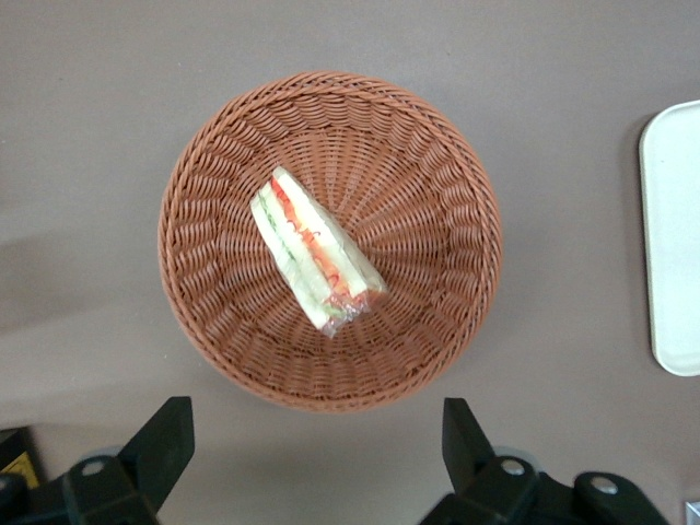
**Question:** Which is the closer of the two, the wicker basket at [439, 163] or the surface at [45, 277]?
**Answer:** The wicker basket at [439, 163]

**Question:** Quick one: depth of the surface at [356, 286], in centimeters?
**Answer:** Around 29.0 cm

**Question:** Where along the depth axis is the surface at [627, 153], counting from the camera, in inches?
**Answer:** Around 15.5 in

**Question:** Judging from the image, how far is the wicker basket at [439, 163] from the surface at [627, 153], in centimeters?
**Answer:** Around 18.5 cm

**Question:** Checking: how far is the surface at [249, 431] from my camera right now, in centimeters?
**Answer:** Around 45.7 cm

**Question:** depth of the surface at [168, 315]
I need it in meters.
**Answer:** Around 0.431 m

